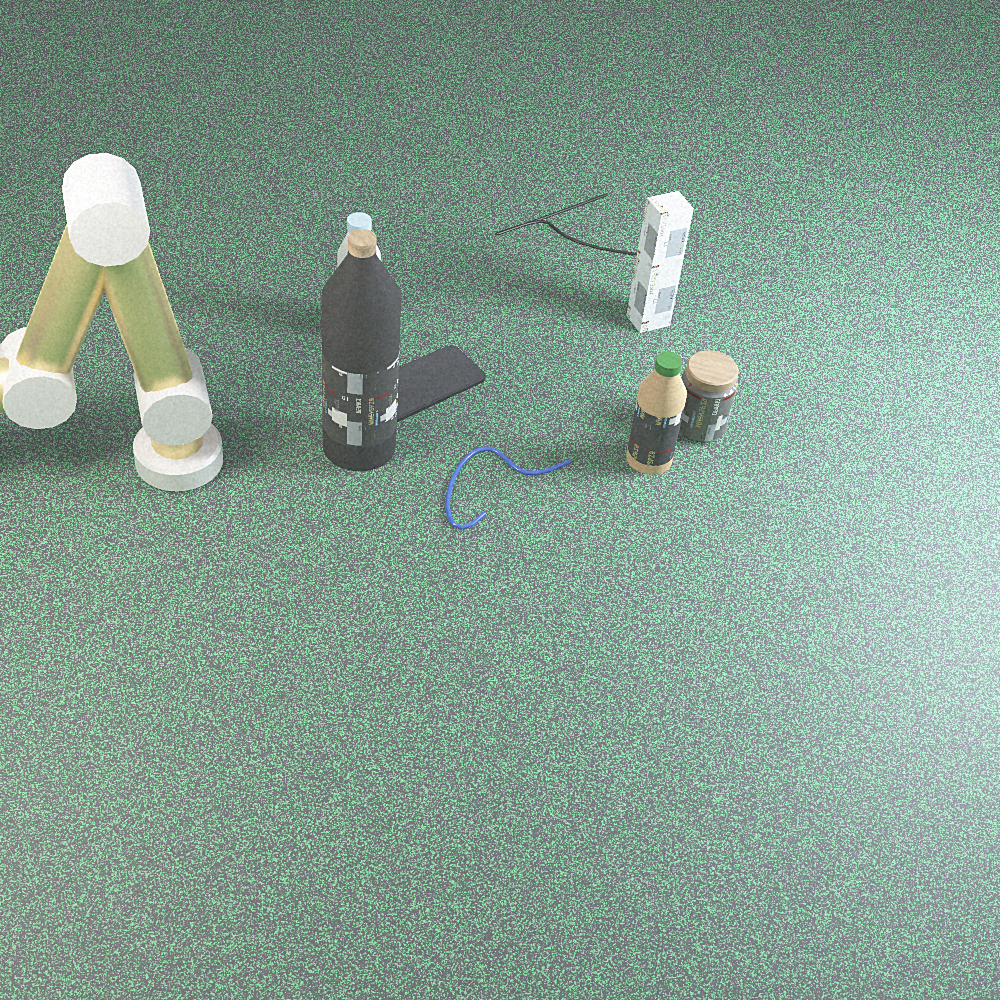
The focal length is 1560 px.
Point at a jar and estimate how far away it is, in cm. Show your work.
Location: (708, 395)
Opposite edges: (705, 440), (711, 351)
Apparent size = sqrt((711 - 705)**2 + (440 - 351)**2) = 89 px
Real size ~ 10.9 cm
Distance from the camera = focal length * real size / apparent size = 1560 * 10.9 / 89 = 191.1 cm
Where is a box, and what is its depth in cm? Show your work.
Location: (659, 261)
Opposite edges: (636, 258), (681, 265)
Apparent size = sqrt((681 - 636)**2 + (265 - 258)**2) = 46 px
Real size ~ 5.9 cm
Distance from the camera = focal length * real size / apparent size = 1560 * 5.9 / 46 = 200.1 cm
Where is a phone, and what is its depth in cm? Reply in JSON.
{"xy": [435, 380], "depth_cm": 196.6}
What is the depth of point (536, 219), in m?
2.22
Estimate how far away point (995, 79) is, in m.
2.59
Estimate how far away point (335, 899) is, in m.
1.47
